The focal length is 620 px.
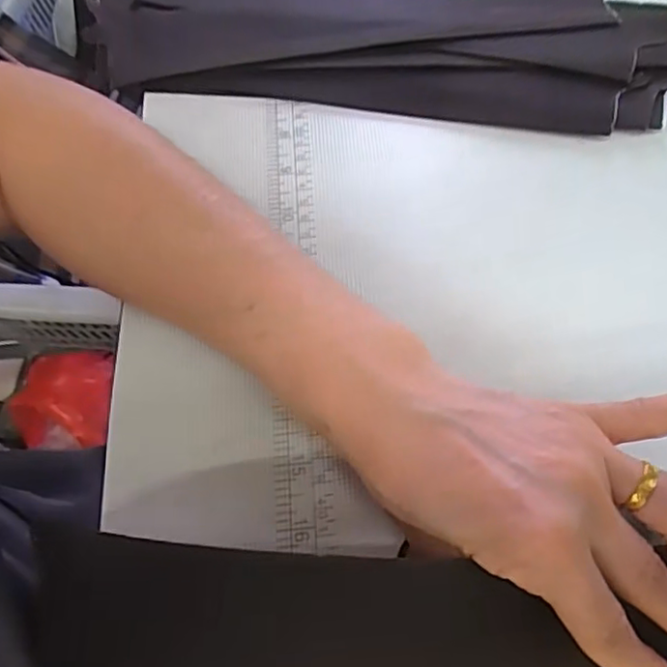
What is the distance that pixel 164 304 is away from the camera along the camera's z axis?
9.77 inches

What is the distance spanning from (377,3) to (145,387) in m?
0.260

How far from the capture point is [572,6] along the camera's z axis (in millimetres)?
369

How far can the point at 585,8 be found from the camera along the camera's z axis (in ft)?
1.207

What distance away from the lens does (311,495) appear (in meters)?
0.236

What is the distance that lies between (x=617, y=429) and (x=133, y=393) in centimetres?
18.8

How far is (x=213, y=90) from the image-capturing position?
343 mm

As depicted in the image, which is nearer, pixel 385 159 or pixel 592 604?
pixel 592 604

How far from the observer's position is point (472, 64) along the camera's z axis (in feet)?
1.115

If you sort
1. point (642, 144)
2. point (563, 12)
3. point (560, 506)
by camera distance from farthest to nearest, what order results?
1. point (563, 12)
2. point (642, 144)
3. point (560, 506)

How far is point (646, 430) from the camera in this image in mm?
199

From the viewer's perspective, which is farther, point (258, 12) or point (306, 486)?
point (258, 12)

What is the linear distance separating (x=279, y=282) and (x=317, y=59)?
0.570 feet

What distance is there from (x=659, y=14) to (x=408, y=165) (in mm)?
191

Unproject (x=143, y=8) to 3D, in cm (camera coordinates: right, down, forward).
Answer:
(-10.9, -18.7, 38.0)

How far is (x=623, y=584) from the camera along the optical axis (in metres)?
0.182

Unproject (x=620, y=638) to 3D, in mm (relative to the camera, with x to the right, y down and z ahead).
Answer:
(86, 91, 176)

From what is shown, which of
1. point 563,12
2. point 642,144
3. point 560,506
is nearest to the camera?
point 560,506

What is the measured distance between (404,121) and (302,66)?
2.55 inches

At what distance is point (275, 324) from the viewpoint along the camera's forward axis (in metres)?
0.223

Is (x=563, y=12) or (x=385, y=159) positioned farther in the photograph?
(x=563, y=12)

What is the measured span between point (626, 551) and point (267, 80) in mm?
287

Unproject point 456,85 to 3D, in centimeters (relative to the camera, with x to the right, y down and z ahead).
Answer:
(6.7, -13.2, 33.6)
